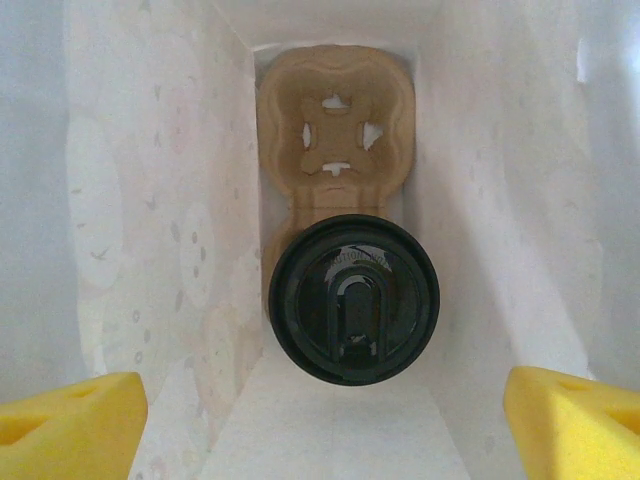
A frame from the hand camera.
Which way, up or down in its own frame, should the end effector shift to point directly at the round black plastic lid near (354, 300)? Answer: Move down.
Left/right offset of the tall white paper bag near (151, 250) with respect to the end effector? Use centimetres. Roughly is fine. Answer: 6 centimetres left.
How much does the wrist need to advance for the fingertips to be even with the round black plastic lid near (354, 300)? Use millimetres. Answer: 90 millimetres from the fingertips.
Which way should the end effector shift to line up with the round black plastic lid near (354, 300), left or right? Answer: That's right.
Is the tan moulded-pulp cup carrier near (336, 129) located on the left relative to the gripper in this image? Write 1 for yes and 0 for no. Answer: 0
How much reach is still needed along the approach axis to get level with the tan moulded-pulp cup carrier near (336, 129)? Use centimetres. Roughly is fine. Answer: 25 centimetres more.
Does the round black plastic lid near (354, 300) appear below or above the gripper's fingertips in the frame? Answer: In the frame, the round black plastic lid near (354, 300) is above the gripper's fingertips.
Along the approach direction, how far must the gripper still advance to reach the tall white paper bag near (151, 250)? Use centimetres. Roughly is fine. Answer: About 5 centimetres.
